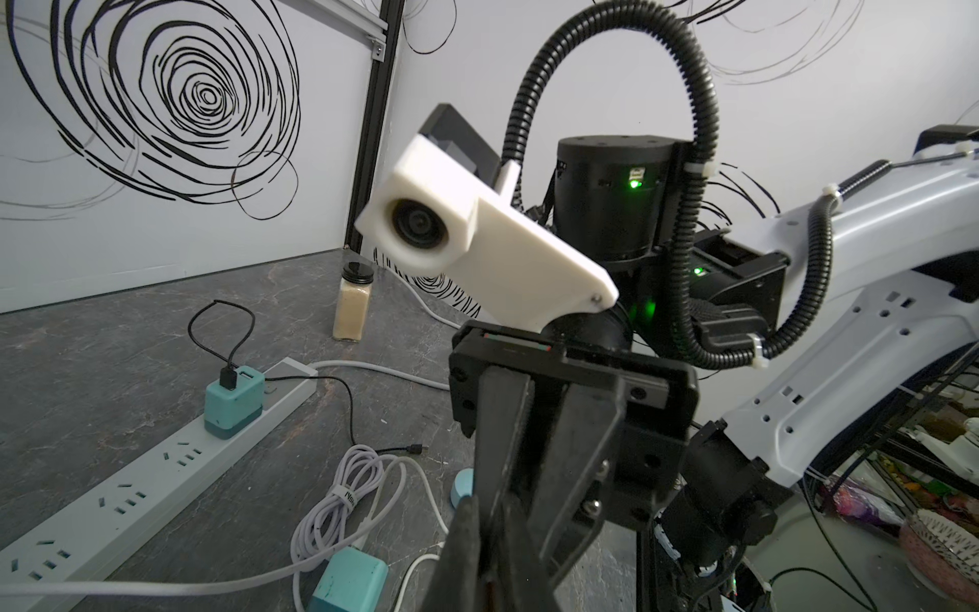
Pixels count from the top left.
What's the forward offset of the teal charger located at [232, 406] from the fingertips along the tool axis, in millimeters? 161
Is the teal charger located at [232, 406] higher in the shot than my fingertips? Yep.
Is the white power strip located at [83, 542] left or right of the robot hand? left
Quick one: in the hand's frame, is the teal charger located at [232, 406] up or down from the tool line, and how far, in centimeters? 11.1 down
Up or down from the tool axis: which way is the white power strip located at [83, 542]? down
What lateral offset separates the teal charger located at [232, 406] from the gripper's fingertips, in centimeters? 21.5 left
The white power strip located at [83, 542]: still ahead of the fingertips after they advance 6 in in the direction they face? Nope.
